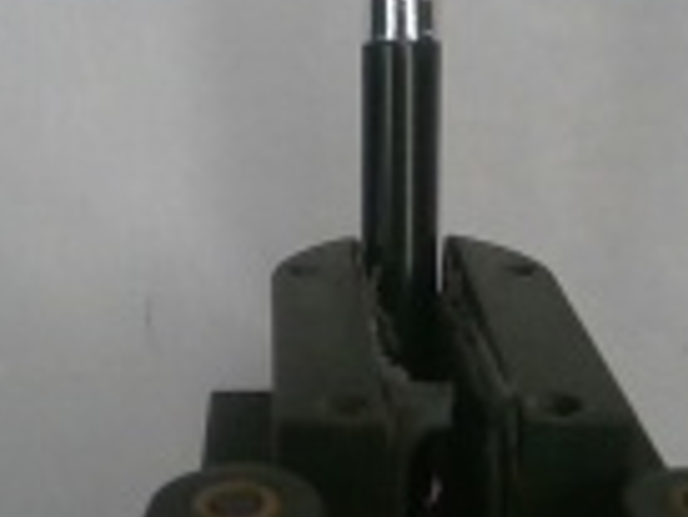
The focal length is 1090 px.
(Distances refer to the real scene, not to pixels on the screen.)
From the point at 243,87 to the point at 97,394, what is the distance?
4.6cm

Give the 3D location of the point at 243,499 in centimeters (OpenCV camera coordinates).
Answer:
(-0.7, 1.7, 7.5)

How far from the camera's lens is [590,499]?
0.078 m

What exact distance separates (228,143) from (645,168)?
2.20 inches

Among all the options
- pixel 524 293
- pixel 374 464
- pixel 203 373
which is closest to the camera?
pixel 374 464

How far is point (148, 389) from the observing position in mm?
142

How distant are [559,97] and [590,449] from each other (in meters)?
0.080

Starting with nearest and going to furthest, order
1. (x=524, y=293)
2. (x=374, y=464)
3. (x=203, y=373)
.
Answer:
1. (x=374, y=464)
2. (x=524, y=293)
3. (x=203, y=373)

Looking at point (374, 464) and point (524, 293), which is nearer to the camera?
point (374, 464)

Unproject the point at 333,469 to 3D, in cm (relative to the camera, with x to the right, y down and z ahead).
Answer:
(-0.1, 1.5, 7.8)

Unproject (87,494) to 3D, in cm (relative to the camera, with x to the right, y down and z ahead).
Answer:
(-3.3, 3.1, 14.0)

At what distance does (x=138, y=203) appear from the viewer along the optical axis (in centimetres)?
14.8

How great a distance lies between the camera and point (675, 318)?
0.465 feet

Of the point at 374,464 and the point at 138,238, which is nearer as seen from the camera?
the point at 374,464

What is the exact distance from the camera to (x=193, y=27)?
15.4cm

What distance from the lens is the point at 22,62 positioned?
15.4 centimetres

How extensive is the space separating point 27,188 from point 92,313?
0.020 meters

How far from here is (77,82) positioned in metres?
0.153

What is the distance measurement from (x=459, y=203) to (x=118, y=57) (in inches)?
2.05

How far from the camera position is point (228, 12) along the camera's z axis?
15.4cm

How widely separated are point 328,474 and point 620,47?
93 millimetres

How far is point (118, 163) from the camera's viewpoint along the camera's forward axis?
150 millimetres

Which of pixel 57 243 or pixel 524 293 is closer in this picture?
pixel 524 293
